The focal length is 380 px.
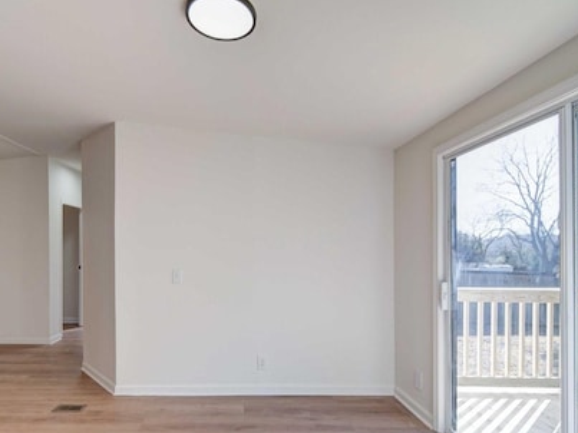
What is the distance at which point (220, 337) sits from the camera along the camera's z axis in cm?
321

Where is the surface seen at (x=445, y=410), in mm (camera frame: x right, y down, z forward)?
(1064, 1379, 2764)

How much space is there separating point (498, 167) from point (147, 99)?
2.34m

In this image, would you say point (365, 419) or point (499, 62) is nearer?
point (499, 62)

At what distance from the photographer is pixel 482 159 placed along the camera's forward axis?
8.65ft

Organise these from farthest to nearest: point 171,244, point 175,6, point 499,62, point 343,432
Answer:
point 171,244
point 343,432
point 499,62
point 175,6

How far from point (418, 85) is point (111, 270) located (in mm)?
2702

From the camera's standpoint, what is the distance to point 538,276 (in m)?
2.13

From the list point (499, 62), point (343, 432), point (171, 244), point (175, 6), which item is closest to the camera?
point (175, 6)

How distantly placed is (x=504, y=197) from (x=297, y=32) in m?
1.51

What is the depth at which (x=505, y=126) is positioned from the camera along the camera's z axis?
7.66ft

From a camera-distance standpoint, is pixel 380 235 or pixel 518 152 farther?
pixel 380 235

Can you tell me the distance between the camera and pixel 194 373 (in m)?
3.14

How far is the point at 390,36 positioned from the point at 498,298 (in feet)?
5.32

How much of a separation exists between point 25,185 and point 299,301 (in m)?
4.08

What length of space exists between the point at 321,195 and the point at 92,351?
8.92 ft

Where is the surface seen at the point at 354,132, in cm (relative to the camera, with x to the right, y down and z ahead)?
(48, -65, 323)

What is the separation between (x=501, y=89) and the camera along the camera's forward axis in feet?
7.73

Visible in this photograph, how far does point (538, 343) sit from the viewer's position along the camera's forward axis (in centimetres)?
218

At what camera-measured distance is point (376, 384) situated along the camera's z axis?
11.2 feet

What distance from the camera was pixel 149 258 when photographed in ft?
10.3

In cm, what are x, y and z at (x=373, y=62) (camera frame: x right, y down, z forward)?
(42, -80, 219)

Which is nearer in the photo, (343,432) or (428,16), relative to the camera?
(428,16)
